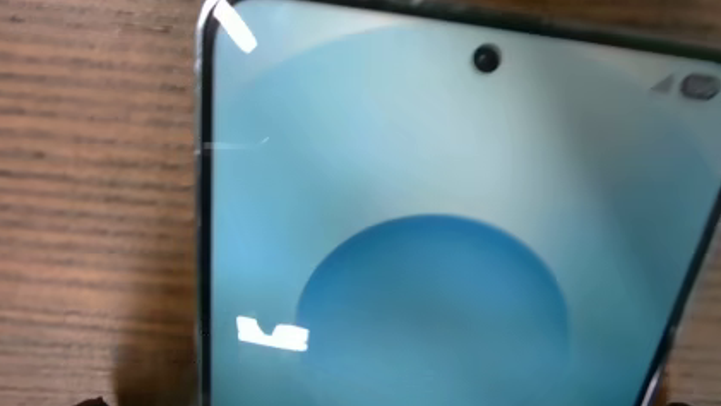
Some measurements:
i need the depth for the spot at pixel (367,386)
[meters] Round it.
Its depth is about 0.09 meters.
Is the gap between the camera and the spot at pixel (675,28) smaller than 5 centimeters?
No
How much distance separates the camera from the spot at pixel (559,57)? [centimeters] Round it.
I'd estimate 8 centimeters.
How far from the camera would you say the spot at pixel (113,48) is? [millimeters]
81 millimeters, roughly.
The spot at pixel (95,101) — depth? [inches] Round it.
The depth is 3 inches.
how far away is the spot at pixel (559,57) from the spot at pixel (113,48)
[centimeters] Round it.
Around 6 centimeters, point to point.
